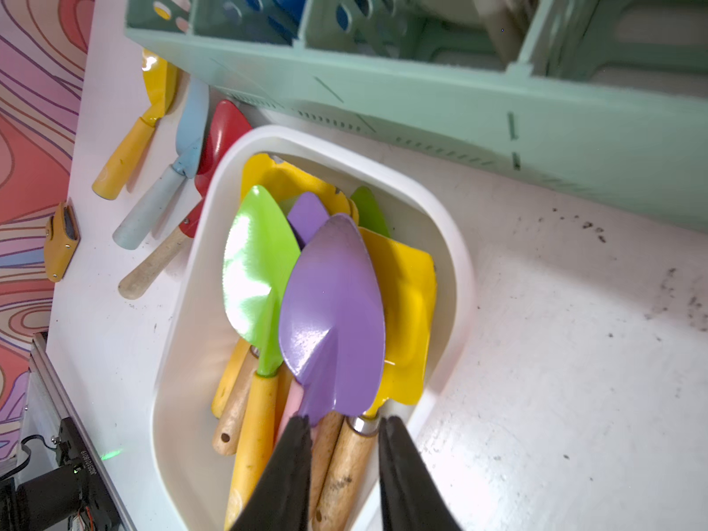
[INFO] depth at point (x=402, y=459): 69 millimeters
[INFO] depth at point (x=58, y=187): 518 millimeters
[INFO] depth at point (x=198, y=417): 240 millimeters
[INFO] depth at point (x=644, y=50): 130 millimeters
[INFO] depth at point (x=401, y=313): 150 millimeters
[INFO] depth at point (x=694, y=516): 124 millimeters
